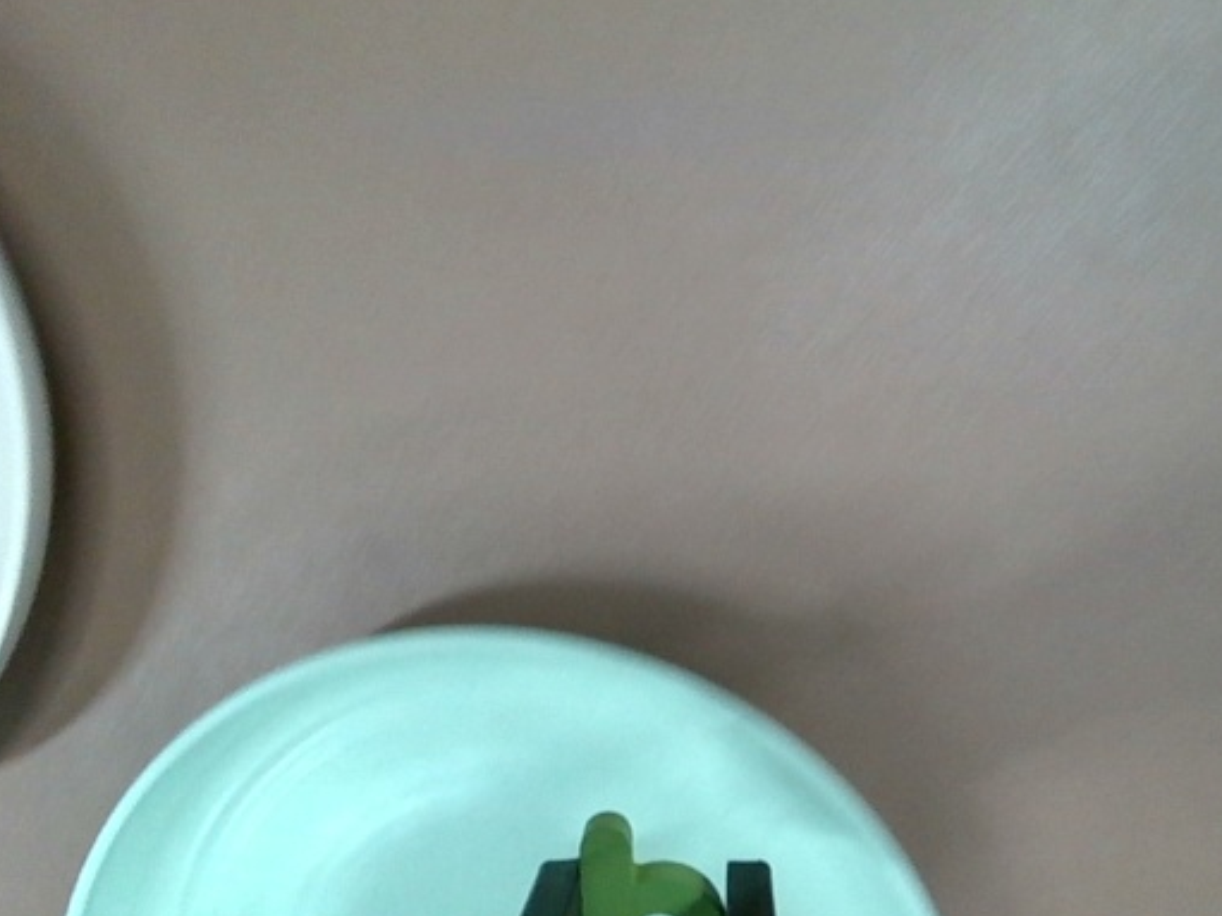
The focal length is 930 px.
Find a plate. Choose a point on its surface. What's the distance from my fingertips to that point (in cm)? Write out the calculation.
Where the fingertips would meet: pixel (653, 907), depth ≈ 16.4 cm
Plate: pixel (345, 831), depth ≈ 21.9 cm
Forward = object depth − fingertip depth = 21.9 − 16.4 = 5.5 cm
Right of the fingertips ≈ -7.7 cm
Down from the fingertips ≈ 0.2 cm
Straight-line distance = √(forward² + right² + down²) = √(5.5² + (-7.7)² + 0.2²) = 9.5 cm
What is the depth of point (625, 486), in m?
0.20
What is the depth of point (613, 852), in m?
0.14
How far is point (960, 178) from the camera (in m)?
0.19
